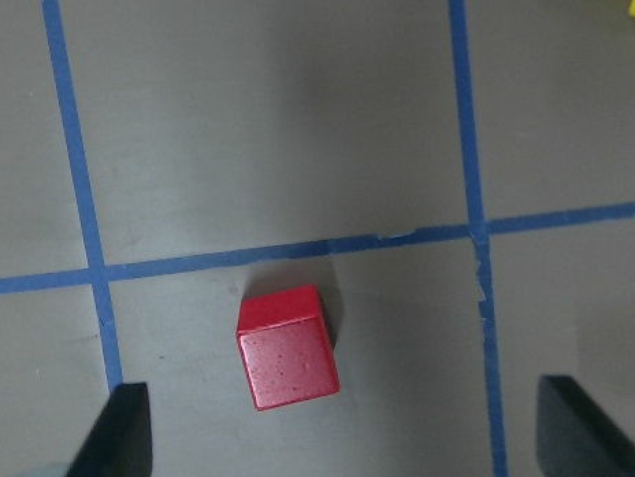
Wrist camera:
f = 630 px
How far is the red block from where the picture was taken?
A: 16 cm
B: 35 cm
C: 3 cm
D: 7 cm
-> B
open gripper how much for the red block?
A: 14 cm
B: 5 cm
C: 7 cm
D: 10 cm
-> B
